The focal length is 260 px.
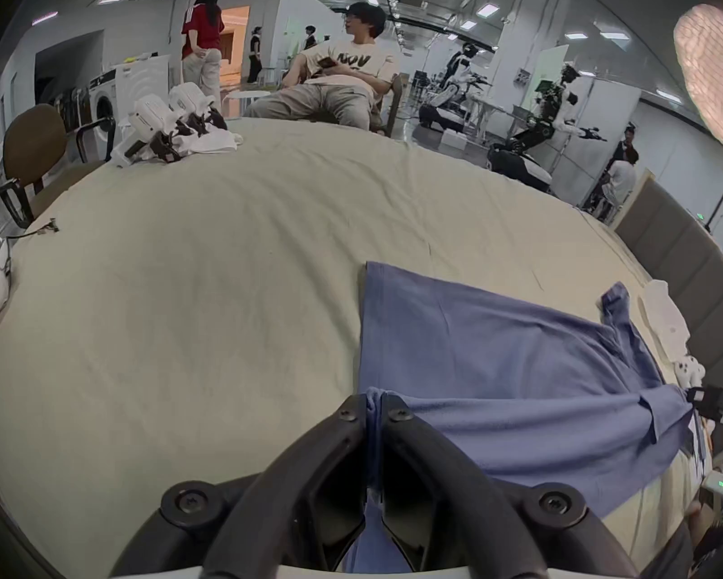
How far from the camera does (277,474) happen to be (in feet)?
0.185

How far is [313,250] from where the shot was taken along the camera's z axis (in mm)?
316

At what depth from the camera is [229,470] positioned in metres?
0.146

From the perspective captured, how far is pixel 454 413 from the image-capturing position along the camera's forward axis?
0.630 feet

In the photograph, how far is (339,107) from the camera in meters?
0.888

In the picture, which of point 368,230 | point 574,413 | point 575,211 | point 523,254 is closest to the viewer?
point 574,413

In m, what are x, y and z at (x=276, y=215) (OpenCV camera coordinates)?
(-0.125, -0.108, 0.353)

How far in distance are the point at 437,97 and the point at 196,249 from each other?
4171 mm

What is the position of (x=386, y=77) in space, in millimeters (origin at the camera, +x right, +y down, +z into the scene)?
(118, -1144, 1068)

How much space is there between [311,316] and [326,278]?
0.180 ft

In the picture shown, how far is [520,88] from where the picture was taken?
11.181ft

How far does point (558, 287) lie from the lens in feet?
1.233

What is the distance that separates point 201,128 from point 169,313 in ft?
2.116

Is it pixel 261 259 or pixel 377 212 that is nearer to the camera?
pixel 261 259

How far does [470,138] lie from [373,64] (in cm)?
281.7

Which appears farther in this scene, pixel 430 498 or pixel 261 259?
pixel 261 259

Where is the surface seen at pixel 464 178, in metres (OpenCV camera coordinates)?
(0.281, -0.309, 0.627)

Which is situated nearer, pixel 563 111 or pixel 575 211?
pixel 575 211

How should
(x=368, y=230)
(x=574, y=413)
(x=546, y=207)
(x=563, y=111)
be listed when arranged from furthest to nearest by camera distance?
(x=563, y=111), (x=546, y=207), (x=368, y=230), (x=574, y=413)

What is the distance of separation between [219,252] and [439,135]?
3791 millimetres

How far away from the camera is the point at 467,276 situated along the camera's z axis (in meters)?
0.340

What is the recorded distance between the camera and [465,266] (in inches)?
13.96

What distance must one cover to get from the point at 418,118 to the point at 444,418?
443.4 centimetres
